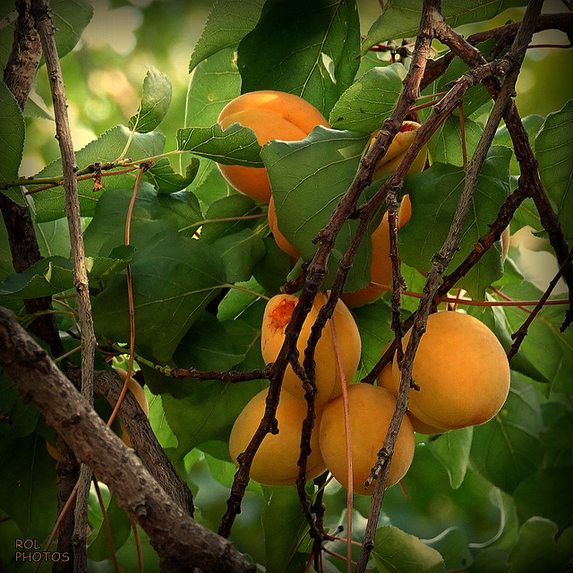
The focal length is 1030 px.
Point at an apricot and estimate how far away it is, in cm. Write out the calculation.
Position in the image: (457, 372)
Edge pixels: (456, 428), (457, 312)
Apparent size = √((457 - 456)² + (428 - 312)²) = 116 px
Real size ≈ 4.5 cm
Depth = focal length × real size / apparent size = 1030 × 4.5 / 116 = 40.0 cm
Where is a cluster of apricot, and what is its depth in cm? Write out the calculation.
Position in the image: (437, 366)
Edge pixels: (279, 94), (397, 481)
Apparent size = √((397 - 279)² + (481 - 94)²) = 405 px
Real size ≈ 15.9 cm
Depth = focal length × real size / apparent size = 1030 × 15.9 / 405 = 40.4 cm
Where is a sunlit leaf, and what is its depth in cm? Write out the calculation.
Position in the image: (317, 193)
Edge pixels: (304, 138), (347, 290)
Apparent size = √((347 - 304)² + (290 - 138)²) = 158 px
Real size ≈ 6.3 cm
Depth = focal length × real size / apparent size = 1030 × 6.3 / 158 = 41.1 cm
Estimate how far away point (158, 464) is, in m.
0.387
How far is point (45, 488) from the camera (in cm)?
47.6
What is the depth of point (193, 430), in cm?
46.4
